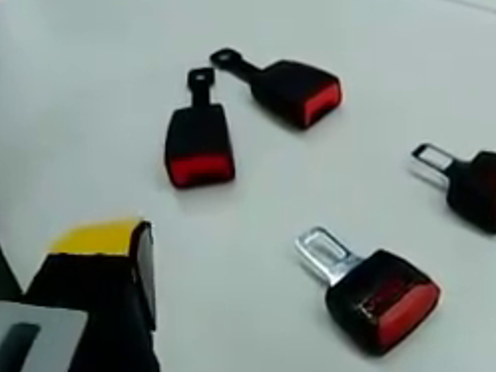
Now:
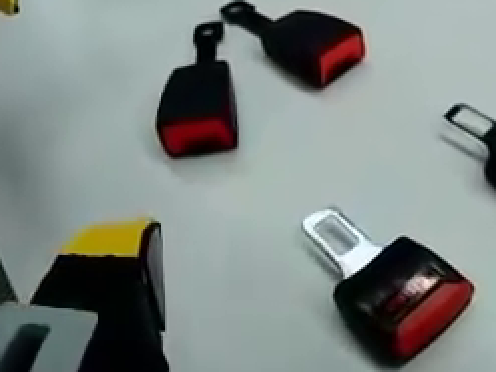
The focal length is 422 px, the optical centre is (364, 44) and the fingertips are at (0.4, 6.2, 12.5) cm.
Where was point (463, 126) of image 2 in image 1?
[427, 162]
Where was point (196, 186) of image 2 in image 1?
[199, 213]
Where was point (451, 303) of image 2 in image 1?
[422, 302]
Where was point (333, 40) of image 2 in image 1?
[315, 88]
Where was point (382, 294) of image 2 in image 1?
[367, 294]
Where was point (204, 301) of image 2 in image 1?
[211, 308]
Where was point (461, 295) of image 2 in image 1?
[430, 296]
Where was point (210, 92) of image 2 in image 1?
[208, 131]
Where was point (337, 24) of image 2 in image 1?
[318, 74]
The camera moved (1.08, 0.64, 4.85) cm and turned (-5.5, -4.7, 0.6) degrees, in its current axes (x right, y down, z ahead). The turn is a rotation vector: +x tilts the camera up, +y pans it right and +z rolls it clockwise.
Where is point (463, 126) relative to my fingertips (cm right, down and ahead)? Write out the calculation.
In image 1: (427, 162)
Lens distortion: small
With the camera's turn undone = (427, 162) rotated by (5.5, 4.7, -0.6) degrees = (462, 120)
Parallax in y = 120 - 126 = -6 px, too small to triangulate
Depth ≈ 26.5 cm
Right of the camera ≈ 6.4 cm
Down from the camera ≈ 5.3 cm
From the fingertips = (right, down, depth) - fingertips = (6.4, 5.3, 26.5) - (0.4, 6.2, 12.5) = (6.0, -0.9, 14.0) cm
Would closing now pinch that exact spot? no
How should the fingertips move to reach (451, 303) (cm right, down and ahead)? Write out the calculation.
In image 1: (422, 302)
Lens distortion: too large to triangulate
Depth ≈ 15.7 cm
Right of the camera ≈ 3.8 cm
Down from the camera ≈ 11.4 cm
From the fingertips = (right, down, depth) - fingertips = (3.8, 11.4, 15.7) - (0.4, 6.2, 12.5) = (3.4, 5.2, 3.2) cm
Would closing now pinch that exact spot? no
